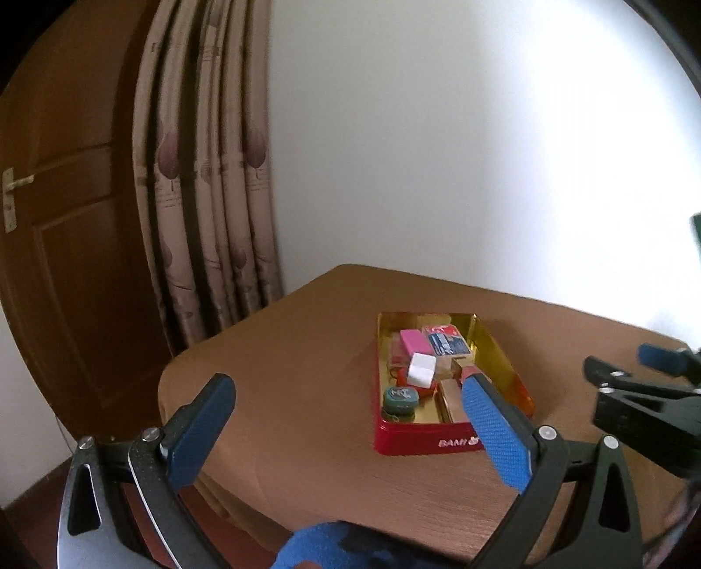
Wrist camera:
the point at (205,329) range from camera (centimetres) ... 84.8
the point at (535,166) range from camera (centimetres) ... 47.9
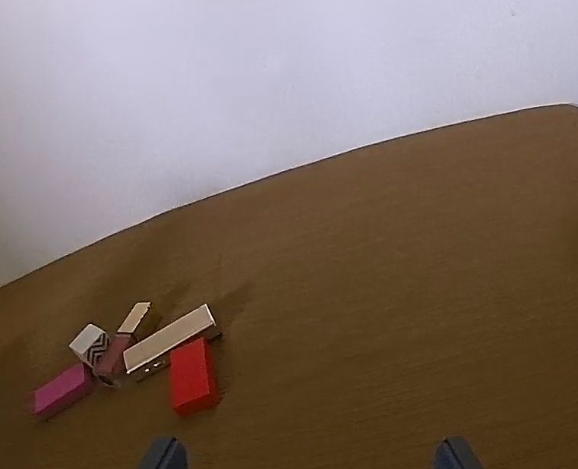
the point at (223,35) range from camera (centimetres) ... 49.6
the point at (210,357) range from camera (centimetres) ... 34.7
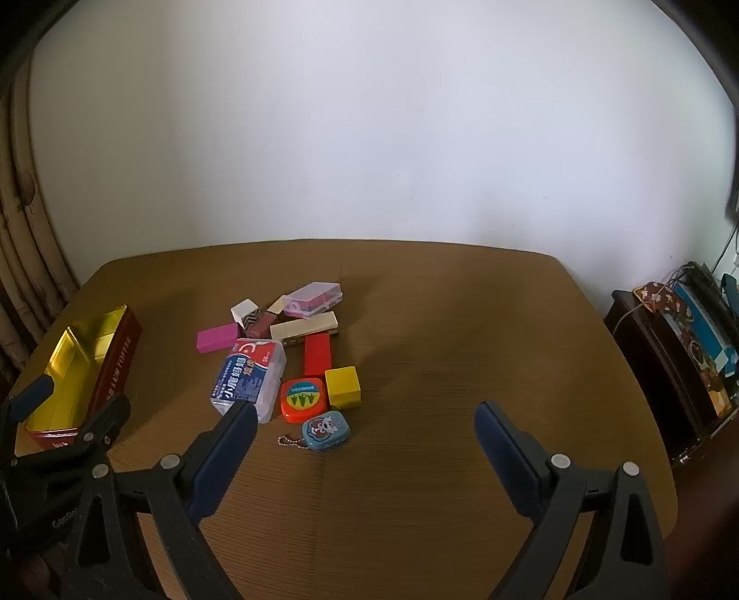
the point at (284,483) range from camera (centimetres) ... 22.5
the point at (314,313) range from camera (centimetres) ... 36.2
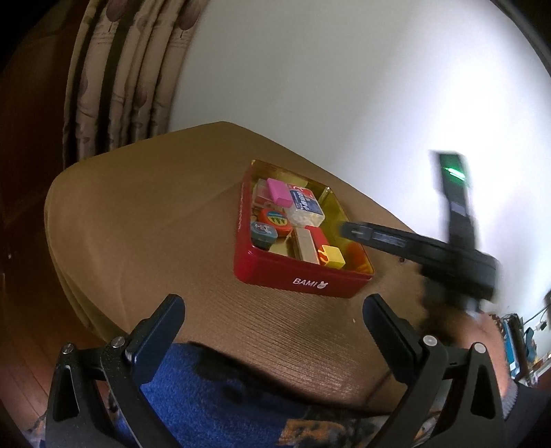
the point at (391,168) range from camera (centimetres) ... 59.1
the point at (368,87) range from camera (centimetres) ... 48.9
